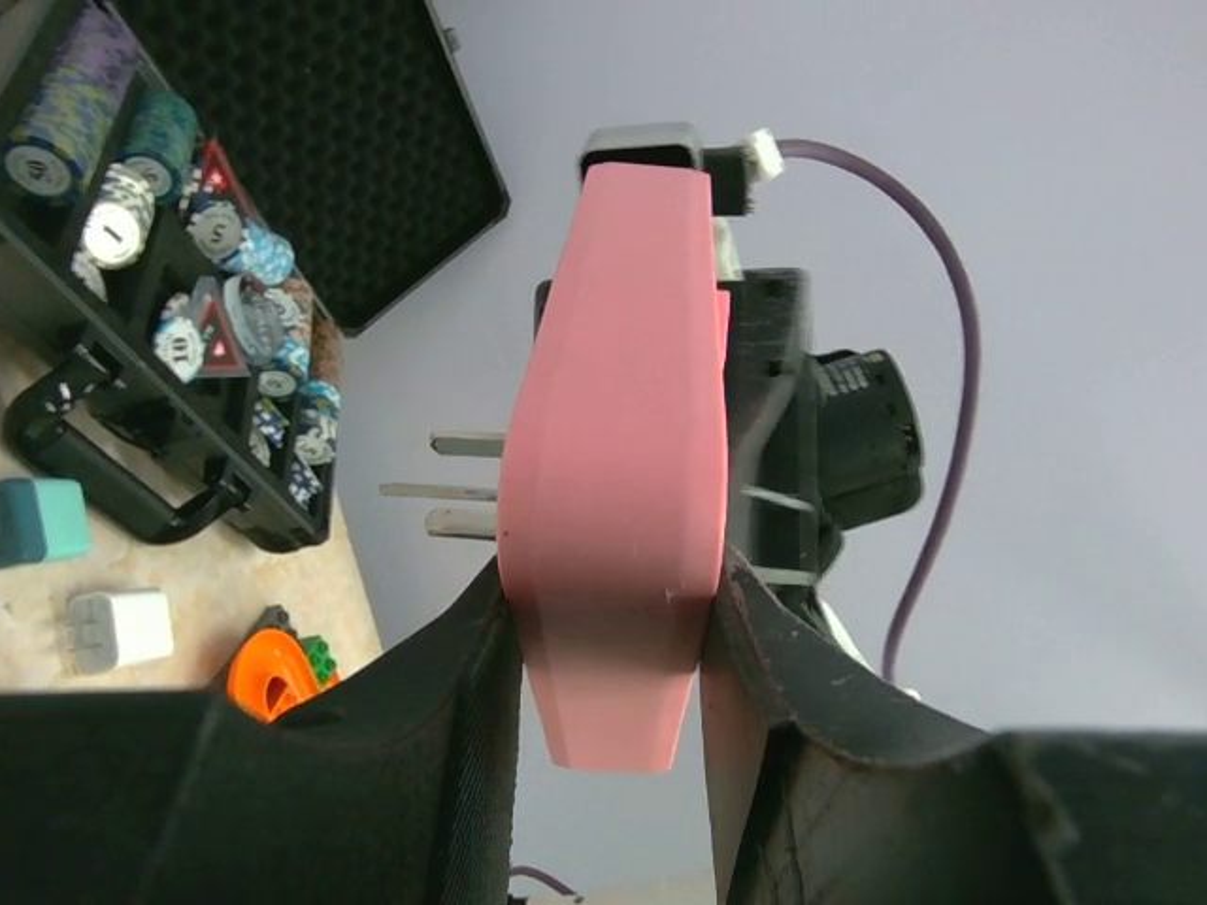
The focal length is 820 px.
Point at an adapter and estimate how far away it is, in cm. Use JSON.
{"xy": [31, 523], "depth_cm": 38.4}
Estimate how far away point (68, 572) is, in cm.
43.2
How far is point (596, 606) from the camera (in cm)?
11.6
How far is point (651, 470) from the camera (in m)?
0.11
